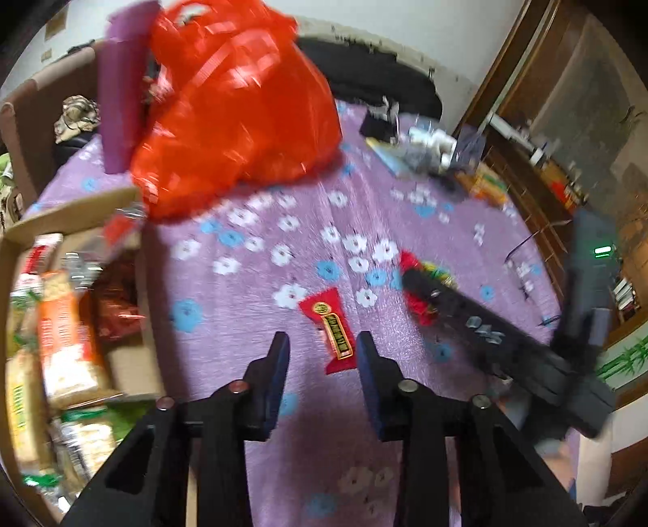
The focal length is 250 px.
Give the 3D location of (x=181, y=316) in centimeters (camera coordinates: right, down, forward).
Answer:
(-11.0, 3.4, 16.9)

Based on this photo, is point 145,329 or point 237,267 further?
point 237,267

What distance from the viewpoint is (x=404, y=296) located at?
0.735 feet

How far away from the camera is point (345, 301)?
21.6 cm

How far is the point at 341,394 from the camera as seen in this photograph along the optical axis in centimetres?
17.2

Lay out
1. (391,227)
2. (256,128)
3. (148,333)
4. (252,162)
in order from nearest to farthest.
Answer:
(148,333)
(256,128)
(252,162)
(391,227)

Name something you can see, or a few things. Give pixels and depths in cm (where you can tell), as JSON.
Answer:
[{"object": "tablecloth", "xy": [259, 292], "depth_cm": 19.9}, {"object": "red packet", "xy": [333, 328], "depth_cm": 19.5}, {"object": "purple flask", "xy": [122, 81]}, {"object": "red bag", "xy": [227, 110], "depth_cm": 17.1}]

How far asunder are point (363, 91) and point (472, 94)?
0.90 metres

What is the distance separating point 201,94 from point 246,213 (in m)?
0.13

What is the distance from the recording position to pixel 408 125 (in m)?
0.50

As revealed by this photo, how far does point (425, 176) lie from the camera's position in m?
0.39

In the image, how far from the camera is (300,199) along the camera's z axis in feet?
0.87

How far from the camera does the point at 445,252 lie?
289 mm

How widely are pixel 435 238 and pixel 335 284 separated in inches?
6.40

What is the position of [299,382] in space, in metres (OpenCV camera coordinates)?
(-0.017, 0.080, 0.169)

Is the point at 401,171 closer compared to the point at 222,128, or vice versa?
the point at 222,128

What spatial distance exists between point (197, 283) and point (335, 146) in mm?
224

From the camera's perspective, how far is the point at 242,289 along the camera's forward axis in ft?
0.64
